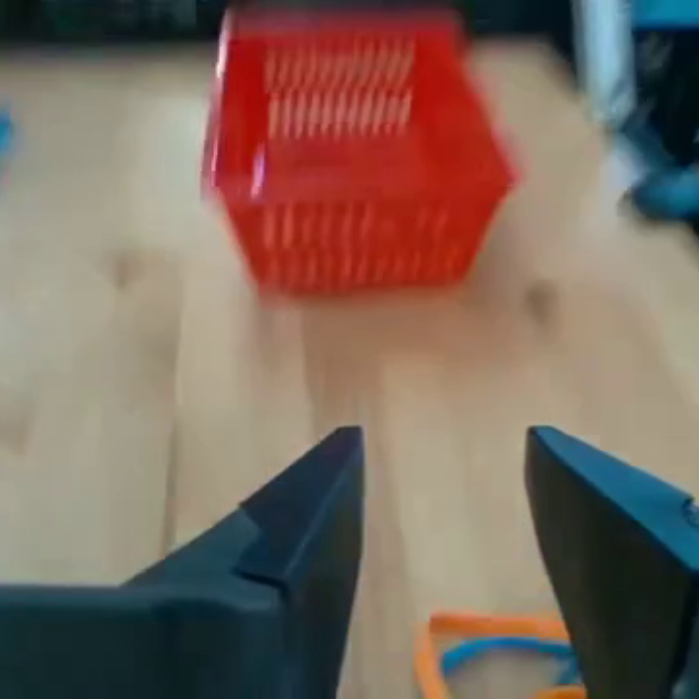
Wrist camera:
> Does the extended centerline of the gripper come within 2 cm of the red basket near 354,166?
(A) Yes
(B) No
(B) No
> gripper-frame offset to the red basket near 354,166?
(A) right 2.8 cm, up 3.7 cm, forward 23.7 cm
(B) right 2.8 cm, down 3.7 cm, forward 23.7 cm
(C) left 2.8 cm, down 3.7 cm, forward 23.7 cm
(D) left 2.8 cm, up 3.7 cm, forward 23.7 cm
(D) left 2.8 cm, up 3.7 cm, forward 23.7 cm
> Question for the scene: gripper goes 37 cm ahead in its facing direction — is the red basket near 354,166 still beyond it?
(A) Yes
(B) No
(B) No
